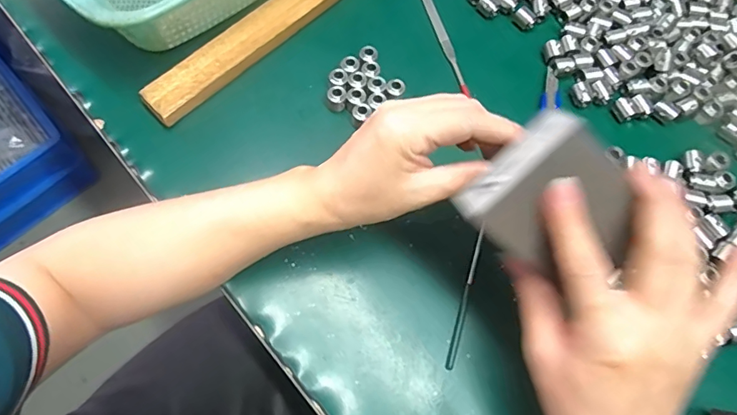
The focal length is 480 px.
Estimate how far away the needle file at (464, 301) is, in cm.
34.4
